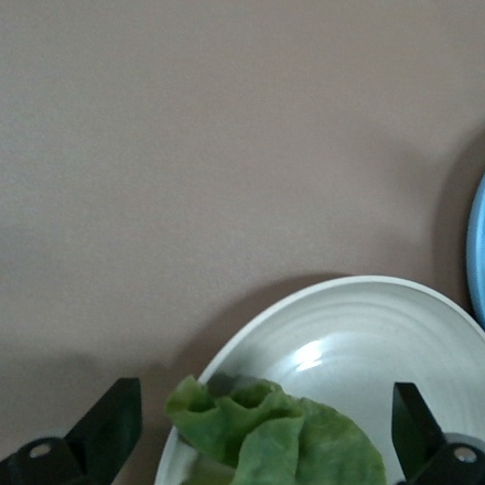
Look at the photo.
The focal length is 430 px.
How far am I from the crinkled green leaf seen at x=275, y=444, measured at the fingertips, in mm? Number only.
22

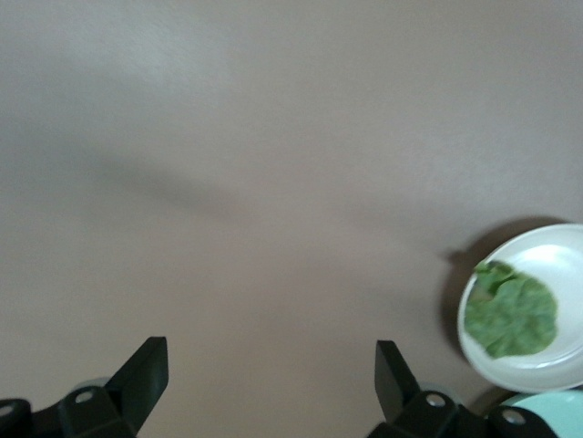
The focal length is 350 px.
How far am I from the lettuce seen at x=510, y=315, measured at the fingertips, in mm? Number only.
326

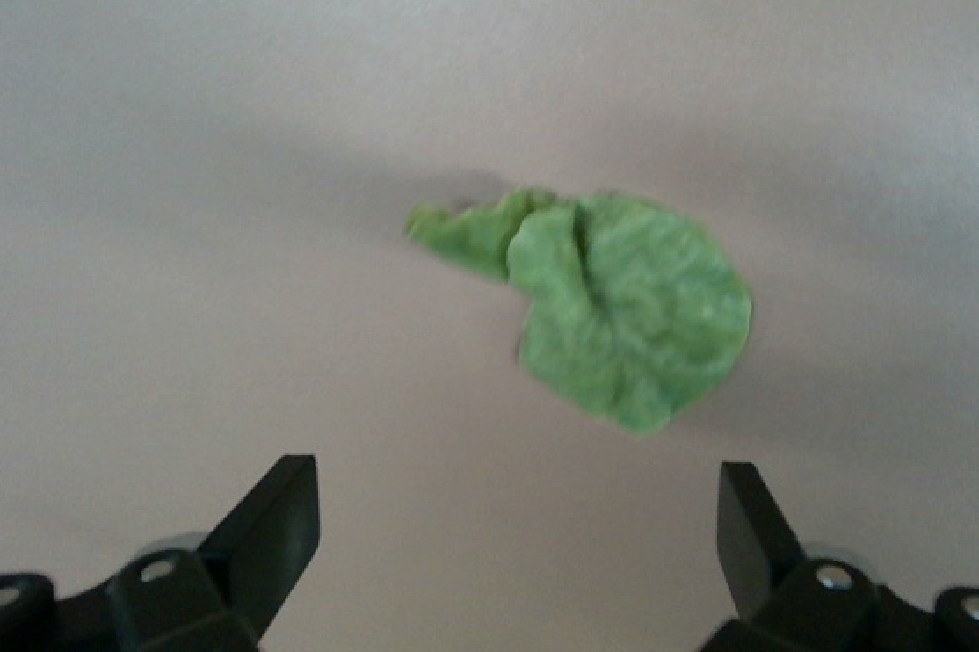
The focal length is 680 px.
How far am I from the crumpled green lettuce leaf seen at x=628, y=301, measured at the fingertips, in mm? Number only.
138

